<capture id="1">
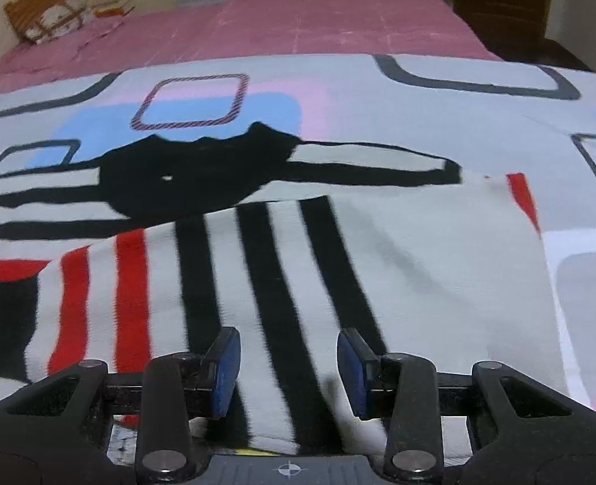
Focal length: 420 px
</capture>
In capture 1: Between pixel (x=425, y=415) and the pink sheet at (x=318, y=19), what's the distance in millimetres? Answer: about 1519mm
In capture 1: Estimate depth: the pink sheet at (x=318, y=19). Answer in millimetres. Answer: about 1351mm
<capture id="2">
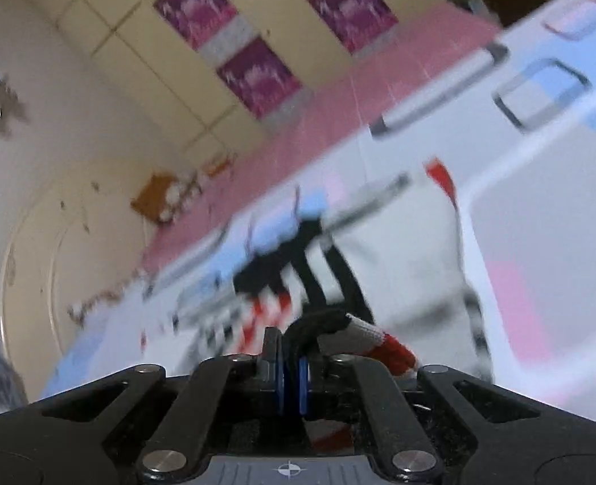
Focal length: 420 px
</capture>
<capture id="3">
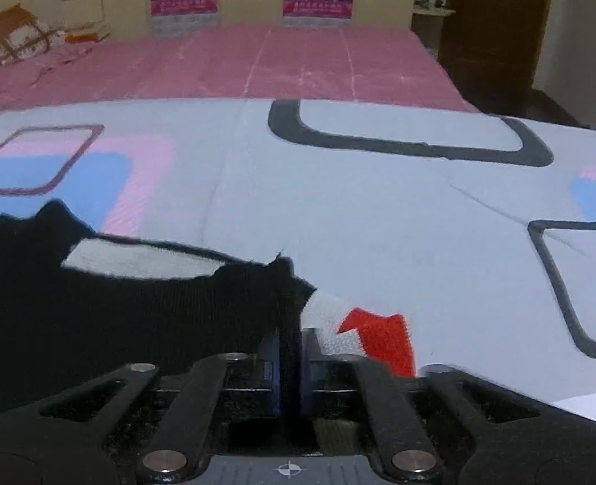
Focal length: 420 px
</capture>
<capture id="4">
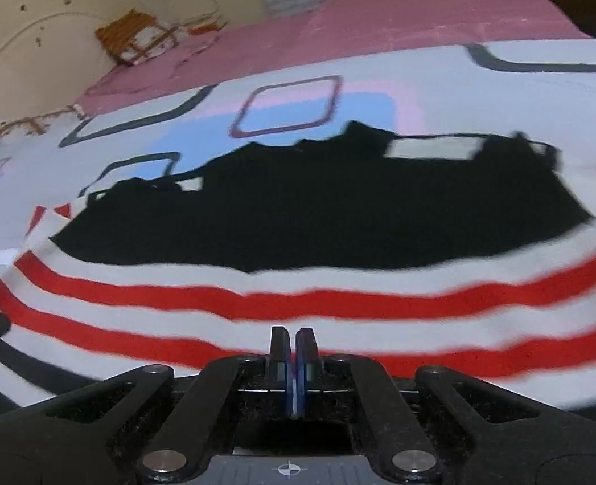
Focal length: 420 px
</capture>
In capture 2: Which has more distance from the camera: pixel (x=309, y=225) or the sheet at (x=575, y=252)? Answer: pixel (x=309, y=225)
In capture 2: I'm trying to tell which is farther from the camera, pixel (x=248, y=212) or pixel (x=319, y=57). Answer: pixel (x=319, y=57)
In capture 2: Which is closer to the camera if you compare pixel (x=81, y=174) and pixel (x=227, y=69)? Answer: pixel (x=81, y=174)
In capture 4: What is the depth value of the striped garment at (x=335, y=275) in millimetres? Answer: about 225mm
